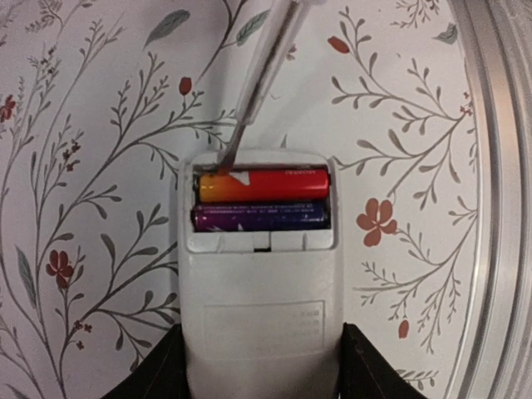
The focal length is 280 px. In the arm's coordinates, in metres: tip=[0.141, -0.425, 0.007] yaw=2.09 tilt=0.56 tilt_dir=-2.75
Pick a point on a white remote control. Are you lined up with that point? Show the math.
White remote control: at (259, 307)
Where the gripper would land: (264, 339)
Offset right in the image: about -0.002 m
Offset up in the image: about 0.016 m
Image right, in the arm's axes = (cos(yaw), sin(yaw)) = (cos(2.09), sin(2.09)) = (-0.496, 0.868)
Image up, in the arm's axes = (-sin(yaw), cos(yaw)) = (-0.868, -0.496)
Move = offset right * image right + offset up * image up = -0.002 * (-0.496, 0.868) + 0.016 * (-0.868, -0.496) = (-0.013, -0.010) m
Goal = tip + move = (0.141, -0.425) + (-0.013, -0.010) = (0.128, -0.435) m
Length of the move = sqrt((-0.013)^2 + (-0.010)^2) = 0.016 m
Lined up (within 0.02 m)? 0.016 < 0.02, so yes
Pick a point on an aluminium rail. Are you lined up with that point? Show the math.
Aluminium rail: at (499, 208)
Where the gripper would land: (264, 339)
Offset right in the image: about 0.123 m
Offset up in the image: about 0.047 m
Image right, in the arm's axes = (cos(yaw), sin(yaw)) = (cos(2.09), sin(2.09)) = (-0.496, 0.868)
Image up, in the arm's axes = (-sin(yaw), cos(yaw)) = (-0.868, -0.496)
Move = offset right * image right + offset up * image up = 0.123 * (-0.496, 0.868) + 0.047 * (-0.868, -0.496) = (-0.102, 0.083) m
Goal = tip + move = (0.141, -0.425) + (-0.102, 0.083) = (0.039, -0.342) m
Length of the move = sqrt((-0.102)^2 + 0.083^2) = 0.132 m
Lined up (within 0.02 m)? 0.132 >= 0.02, so no
